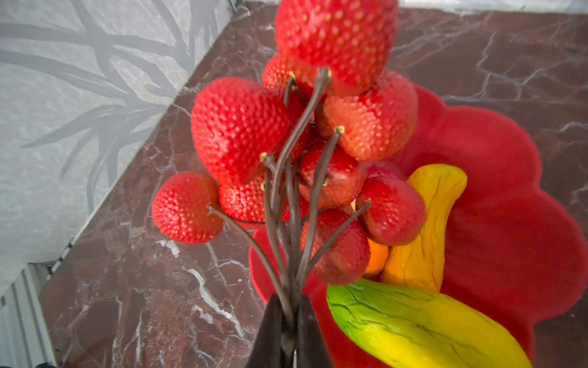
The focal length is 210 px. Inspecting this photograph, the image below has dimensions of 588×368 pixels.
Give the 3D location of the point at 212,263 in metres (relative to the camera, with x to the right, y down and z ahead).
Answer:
(-0.100, 0.100, 0.282)

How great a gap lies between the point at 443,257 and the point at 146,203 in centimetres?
42.6

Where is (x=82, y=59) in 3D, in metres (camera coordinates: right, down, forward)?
(-0.371, -0.214, 0.378)

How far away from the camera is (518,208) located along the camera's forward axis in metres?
0.161

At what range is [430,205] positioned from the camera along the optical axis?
0.179 metres

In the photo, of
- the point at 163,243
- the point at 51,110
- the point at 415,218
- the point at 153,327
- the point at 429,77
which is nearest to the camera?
the point at 415,218

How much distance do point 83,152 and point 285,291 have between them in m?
0.556

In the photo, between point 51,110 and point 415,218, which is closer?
point 415,218

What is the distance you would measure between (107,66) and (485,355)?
62.5 cm

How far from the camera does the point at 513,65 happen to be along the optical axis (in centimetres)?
23.0

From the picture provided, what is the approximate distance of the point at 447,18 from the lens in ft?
0.913

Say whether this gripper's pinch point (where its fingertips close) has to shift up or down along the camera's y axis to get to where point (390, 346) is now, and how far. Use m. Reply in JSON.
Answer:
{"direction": "down", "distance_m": 0.046}

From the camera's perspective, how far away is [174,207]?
0.099 meters

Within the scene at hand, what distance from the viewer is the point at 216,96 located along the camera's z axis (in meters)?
0.076

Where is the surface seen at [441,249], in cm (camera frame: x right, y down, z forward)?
(12.9, 5.0, 17.2)

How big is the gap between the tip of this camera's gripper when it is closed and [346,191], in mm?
57

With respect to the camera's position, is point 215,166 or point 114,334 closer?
point 215,166

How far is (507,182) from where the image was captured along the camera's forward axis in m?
0.169

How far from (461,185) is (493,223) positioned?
37mm

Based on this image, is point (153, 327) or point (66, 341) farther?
point (66, 341)

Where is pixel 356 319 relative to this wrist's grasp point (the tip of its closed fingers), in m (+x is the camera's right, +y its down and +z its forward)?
(0.052, 0.041, 0.057)

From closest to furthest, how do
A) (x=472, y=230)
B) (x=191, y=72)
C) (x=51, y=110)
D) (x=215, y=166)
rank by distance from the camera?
(x=215, y=166)
(x=472, y=230)
(x=51, y=110)
(x=191, y=72)

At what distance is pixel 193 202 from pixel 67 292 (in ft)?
1.512

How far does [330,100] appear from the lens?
0.269 ft

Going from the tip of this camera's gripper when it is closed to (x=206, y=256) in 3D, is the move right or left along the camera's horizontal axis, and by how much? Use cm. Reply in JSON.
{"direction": "left", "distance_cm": 11.1}

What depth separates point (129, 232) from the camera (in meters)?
0.358

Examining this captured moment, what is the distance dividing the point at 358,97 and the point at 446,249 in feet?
0.615
